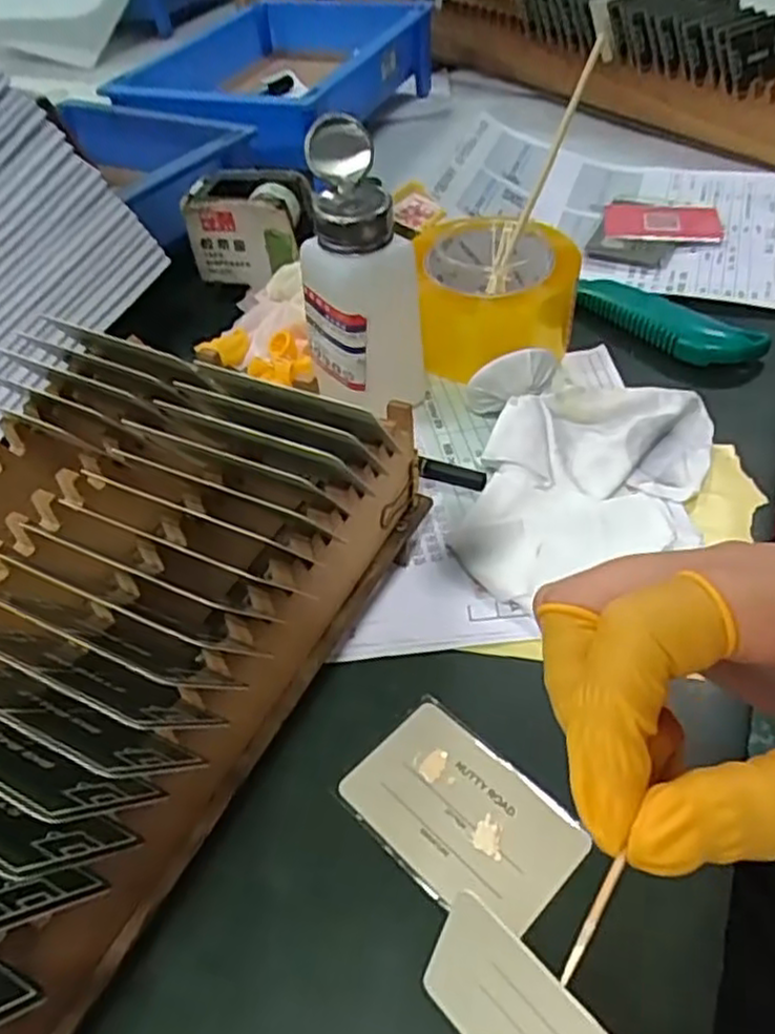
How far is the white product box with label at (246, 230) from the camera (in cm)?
51.9
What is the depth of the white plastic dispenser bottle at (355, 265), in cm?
40.1
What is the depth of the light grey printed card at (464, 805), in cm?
28.2
